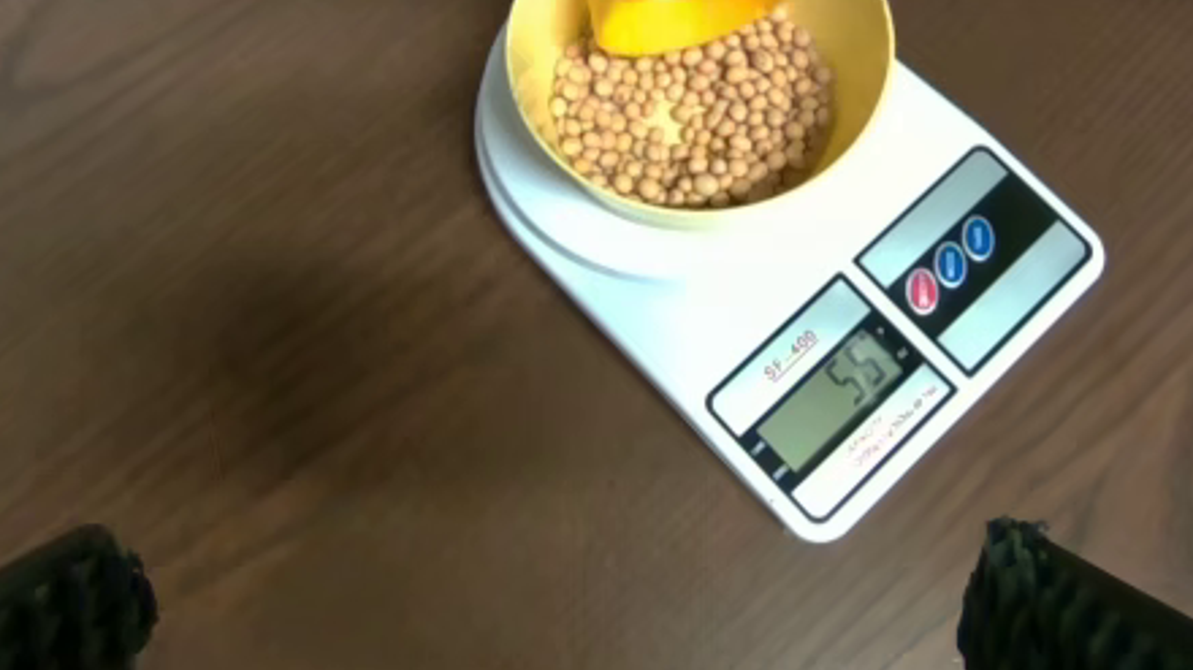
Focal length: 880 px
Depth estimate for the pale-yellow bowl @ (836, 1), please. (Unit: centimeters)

29.0

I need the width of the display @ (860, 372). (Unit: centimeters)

2.1

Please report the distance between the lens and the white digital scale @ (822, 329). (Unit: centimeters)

30.1

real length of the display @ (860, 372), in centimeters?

5.2

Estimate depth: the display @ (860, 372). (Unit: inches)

11.8

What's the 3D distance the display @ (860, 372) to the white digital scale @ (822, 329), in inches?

0.8

